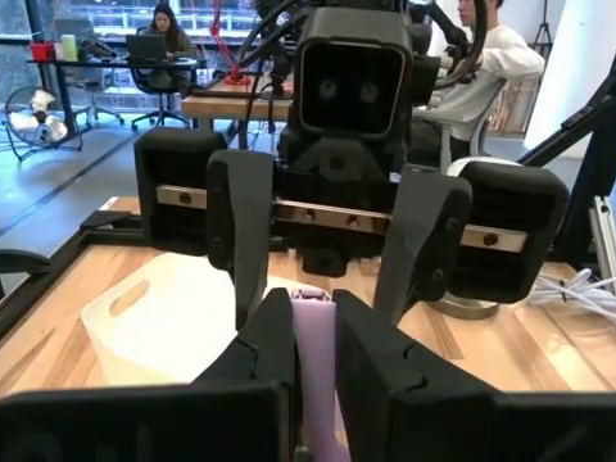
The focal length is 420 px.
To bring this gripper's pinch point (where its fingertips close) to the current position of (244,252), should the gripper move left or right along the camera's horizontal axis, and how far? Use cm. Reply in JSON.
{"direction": "left", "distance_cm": 2.5}

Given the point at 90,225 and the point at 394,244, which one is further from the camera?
the point at 90,225

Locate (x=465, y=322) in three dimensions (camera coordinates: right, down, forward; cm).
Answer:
(18.3, 10.8, 49.7)

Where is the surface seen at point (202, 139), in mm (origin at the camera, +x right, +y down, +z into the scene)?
(-48, -41, 184)

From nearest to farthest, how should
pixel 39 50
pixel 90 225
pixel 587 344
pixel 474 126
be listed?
pixel 587 344 < pixel 90 225 < pixel 474 126 < pixel 39 50

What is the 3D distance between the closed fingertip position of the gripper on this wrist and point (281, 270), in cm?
47.4

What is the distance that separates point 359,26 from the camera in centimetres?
17.9

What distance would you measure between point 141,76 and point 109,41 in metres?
0.473

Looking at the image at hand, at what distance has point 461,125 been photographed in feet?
6.298

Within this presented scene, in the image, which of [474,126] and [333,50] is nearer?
[333,50]

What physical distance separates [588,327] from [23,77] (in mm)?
5208

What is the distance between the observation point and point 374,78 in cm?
18.2

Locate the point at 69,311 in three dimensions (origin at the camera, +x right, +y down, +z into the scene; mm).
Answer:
(-278, 94, 465)

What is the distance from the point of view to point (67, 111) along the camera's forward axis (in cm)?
386.6

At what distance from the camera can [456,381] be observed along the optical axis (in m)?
0.062

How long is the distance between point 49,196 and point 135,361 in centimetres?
306.7

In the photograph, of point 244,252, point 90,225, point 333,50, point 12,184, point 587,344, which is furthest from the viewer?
point 12,184

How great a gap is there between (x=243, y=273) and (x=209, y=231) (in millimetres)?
56

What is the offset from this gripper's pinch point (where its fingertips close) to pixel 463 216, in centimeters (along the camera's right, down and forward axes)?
(5.9, -2.6, 6.1)

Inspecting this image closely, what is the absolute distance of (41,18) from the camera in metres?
4.018

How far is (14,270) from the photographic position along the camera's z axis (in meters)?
0.491

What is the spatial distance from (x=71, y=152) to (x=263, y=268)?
4330 mm

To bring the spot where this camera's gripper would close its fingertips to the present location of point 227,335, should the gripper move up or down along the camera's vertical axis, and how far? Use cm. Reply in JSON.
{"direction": "down", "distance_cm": 9.2}

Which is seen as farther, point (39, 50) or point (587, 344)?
point (39, 50)

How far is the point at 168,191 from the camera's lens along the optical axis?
7.63 inches

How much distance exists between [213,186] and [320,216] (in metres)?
0.049

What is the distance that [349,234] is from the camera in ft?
0.657
